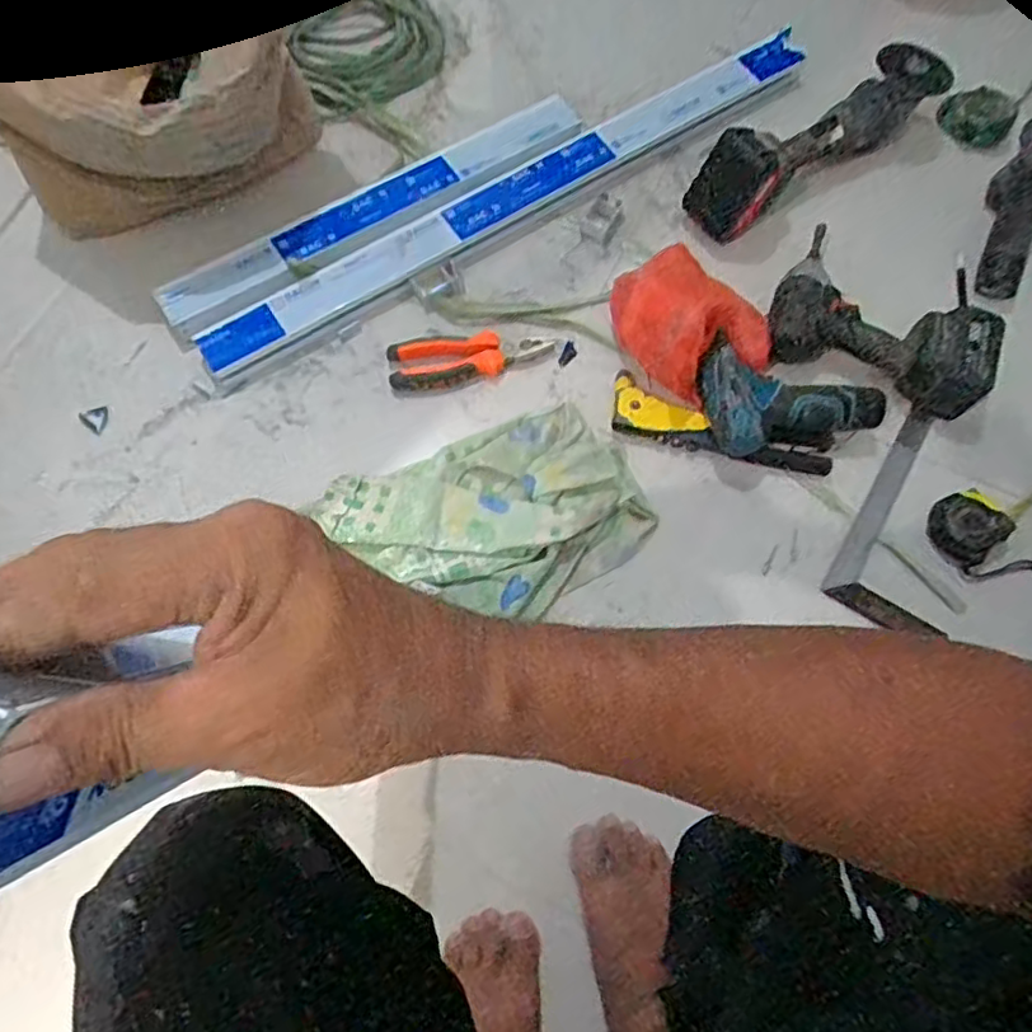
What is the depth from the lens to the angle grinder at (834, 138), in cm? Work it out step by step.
Edges: (685, 212), (936, 55)
True size across the view ≈ 37.0 cm
Size in the image = √((936 - 685)² + (212 - 55)²) = 296 px
Focal length ≈ 740 px
Depth = focal length × true size / size in the image = 740 × 37.0 / 296 = 92.5 cm
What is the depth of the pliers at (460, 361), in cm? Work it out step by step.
Edges: (391, 369), (553, 349)
True size across the view ≈ 19.4 cm
Size in the image = √((553 - 391)² + (369 - 349)²) = 163 px
Depth = focal length × true size / size in the image = 740 × 19.4 / 163 = 88.1 cm
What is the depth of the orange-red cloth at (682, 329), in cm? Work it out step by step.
Edges: (658, 253), (763, 372)
True size across the view ≈ 18.4 cm
Size in the image = √((763 - 658)² + (372 - 253)²) = 159 px
Depth = focal length × true size / size in the image = 740 × 18.4 / 159 = 85.6 cm
